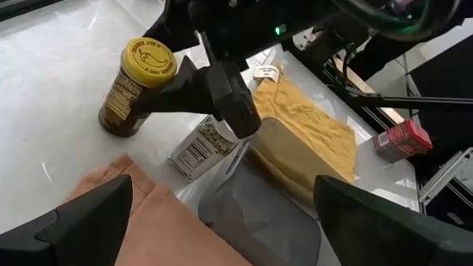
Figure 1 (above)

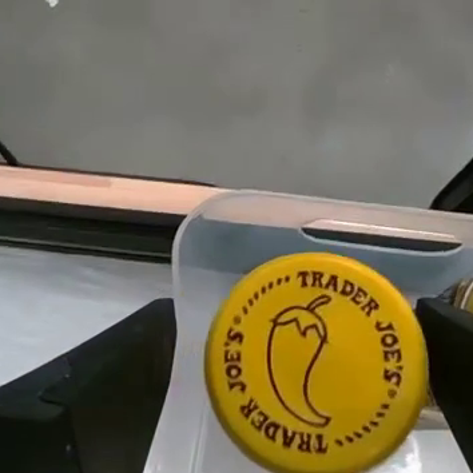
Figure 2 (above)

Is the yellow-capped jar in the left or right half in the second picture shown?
right
